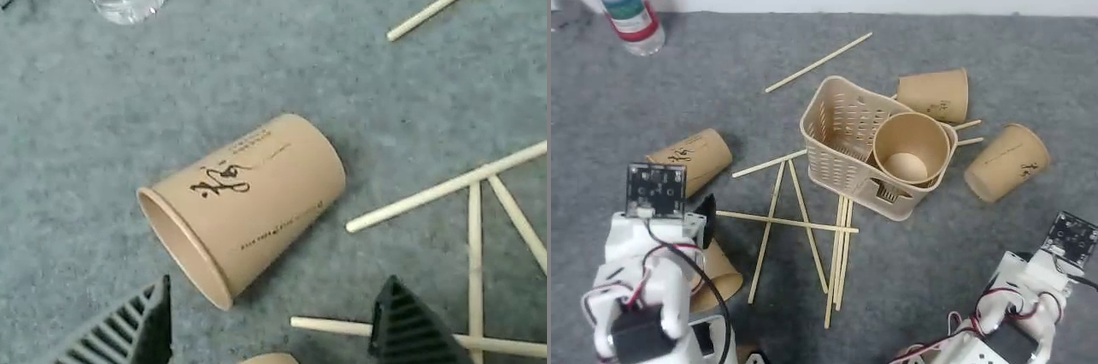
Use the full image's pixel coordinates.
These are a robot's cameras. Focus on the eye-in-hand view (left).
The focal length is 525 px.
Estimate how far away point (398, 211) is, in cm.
27.7
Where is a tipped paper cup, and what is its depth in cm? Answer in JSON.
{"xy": [244, 207], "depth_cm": 24.2}
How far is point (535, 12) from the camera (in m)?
0.319
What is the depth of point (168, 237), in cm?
29.2
